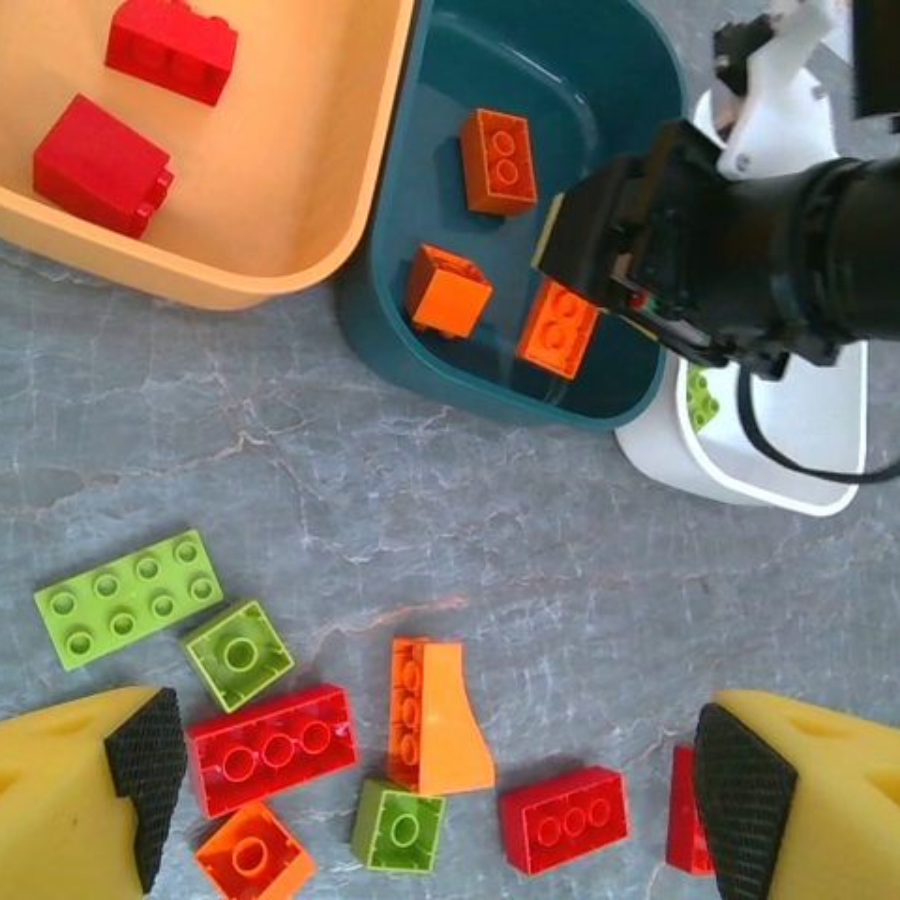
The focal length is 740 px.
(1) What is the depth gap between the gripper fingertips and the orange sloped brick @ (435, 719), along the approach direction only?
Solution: Along the gripper's pointing direction, the orange sloped brick @ (435, 719) lies ahead of the fingertips by 16.6 cm.
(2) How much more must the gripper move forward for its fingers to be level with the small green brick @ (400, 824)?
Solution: The approach-axis offset between the TCP and the small green brick @ (400, 824) is 14.9 cm.
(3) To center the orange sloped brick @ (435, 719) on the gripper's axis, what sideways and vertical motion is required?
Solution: In the tool frame, pointing the fingers straight at the orange sloped brick @ (435, 719) calls for a shift of 0.1 cm left and 17.0 cm down.
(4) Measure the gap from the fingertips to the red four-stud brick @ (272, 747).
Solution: Measured from the fingertips, the red four-stud brick @ (272, 747) is 22.9 cm away.
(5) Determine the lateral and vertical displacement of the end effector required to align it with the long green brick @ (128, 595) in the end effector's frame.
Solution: The in-plane displacement from the gripper axis to the long green brick @ (128, 595) amounts to 12.0 cm left and 10.2 cm down.
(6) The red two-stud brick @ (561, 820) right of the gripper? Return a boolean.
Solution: true
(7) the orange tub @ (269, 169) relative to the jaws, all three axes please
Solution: The three-part move needed to put the fingertips on the orange tub @ (269, 169) is 8.1 cm left, 4.1 cm up and 29.5 cm forward.
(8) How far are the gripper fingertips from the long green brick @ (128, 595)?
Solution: From the fingertips, the distance to the long green brick @ (128, 595) comes to 22.5 cm.
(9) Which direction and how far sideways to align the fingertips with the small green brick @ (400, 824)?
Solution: The side-to-side move that centers the gripper on the small green brick @ (400, 824) is 1.6 cm left.
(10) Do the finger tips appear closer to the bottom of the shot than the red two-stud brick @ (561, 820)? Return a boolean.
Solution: False.
